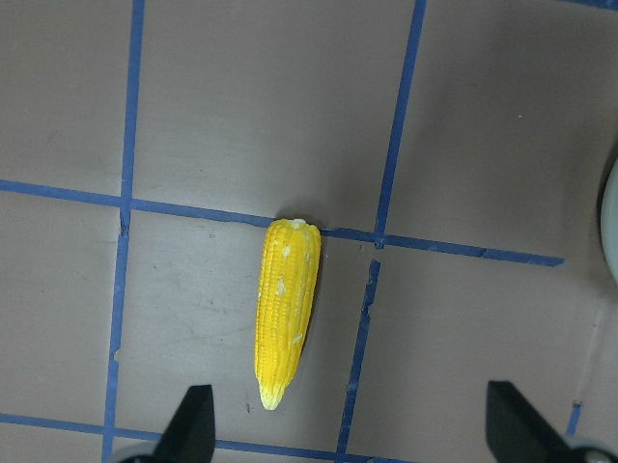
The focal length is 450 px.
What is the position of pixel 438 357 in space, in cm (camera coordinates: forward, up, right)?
(46.6, -12.9, 12.6)

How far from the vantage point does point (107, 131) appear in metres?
0.399

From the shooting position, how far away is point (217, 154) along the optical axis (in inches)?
16.07

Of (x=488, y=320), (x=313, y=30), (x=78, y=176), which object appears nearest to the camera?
(x=313, y=30)

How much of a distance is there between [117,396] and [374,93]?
39.7cm

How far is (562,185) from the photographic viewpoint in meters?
0.425

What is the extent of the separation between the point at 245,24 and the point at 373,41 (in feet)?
0.358

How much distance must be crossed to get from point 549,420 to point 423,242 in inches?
9.90

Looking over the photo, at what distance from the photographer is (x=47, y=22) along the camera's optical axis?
0.374 m

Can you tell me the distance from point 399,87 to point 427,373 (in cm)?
28.8

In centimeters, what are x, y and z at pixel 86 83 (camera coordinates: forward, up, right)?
(38.8, 12.9, -19.9)

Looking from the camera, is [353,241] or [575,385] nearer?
[353,241]

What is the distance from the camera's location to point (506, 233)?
0.435 m

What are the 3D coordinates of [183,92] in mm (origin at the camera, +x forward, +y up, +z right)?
(393, 122, -116)

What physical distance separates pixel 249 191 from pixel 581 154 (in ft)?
1.018

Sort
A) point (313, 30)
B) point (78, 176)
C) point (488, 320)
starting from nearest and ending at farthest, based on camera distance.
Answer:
point (313, 30) < point (78, 176) < point (488, 320)

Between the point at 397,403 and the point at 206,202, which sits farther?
the point at 397,403

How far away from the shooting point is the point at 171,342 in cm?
45.4

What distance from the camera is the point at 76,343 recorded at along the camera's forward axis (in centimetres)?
45.1

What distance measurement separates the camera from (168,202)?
0.418 metres

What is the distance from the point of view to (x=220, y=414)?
47.2cm

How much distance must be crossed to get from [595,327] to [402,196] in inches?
9.76

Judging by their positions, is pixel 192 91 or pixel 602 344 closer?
pixel 192 91
